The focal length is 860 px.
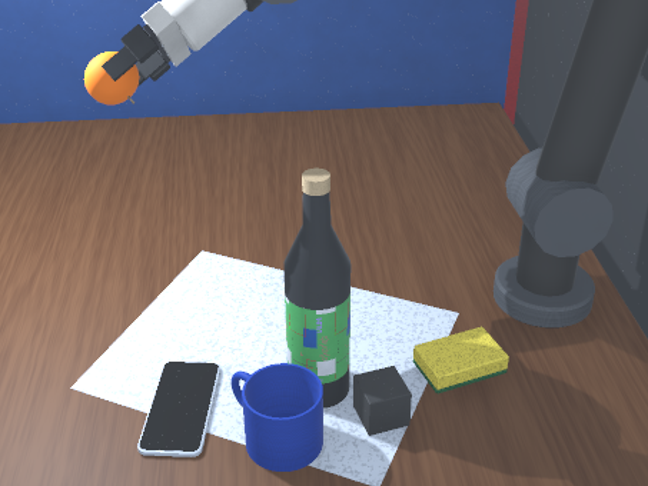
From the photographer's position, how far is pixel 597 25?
0.982m

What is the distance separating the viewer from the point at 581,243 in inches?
43.38

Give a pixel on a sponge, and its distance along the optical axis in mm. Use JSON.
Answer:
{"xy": [459, 359], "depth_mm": 1071}

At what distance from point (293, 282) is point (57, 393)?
0.348 m

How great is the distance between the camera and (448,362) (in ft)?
3.499

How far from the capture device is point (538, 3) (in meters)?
1.625

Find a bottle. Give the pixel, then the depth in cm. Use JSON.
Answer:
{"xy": [319, 293], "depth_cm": 94.5}

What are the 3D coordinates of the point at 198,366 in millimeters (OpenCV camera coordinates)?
(-160, 157, 1092)

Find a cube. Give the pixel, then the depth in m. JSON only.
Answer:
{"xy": [382, 400], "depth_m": 0.978}

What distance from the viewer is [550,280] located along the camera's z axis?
3.779 feet

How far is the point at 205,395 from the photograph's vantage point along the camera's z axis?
1.049m

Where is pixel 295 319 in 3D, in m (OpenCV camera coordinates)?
(-0.033, 0.087, 0.977)

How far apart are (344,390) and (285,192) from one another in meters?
0.512

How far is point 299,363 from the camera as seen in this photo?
1010mm

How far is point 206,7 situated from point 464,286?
55.8cm

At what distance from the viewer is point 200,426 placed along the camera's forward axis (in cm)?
100.6

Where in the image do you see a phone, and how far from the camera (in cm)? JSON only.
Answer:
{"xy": [180, 409], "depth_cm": 102.9}
